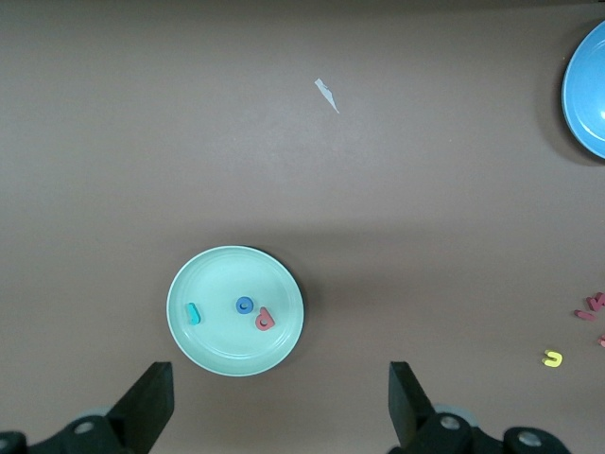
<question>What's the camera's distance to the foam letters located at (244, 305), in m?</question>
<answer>Approximately 0.548m.</answer>
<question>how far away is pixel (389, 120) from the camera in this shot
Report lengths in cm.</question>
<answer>Somewhere near 51.1cm.</answer>
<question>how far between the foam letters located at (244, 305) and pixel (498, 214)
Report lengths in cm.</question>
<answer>They're about 39.6cm apart.</answer>
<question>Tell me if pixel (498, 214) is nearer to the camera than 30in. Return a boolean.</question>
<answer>true</answer>
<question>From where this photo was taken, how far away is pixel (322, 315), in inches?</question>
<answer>21.8in.</answer>
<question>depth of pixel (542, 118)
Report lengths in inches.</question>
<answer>About 20.0in.</answer>
